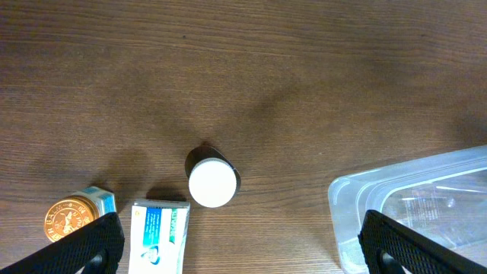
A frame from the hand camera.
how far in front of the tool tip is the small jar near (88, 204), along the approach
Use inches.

3.4

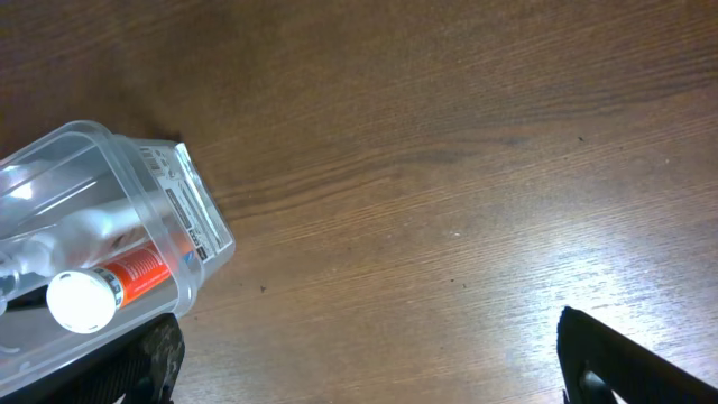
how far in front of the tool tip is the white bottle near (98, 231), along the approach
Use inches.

4.8

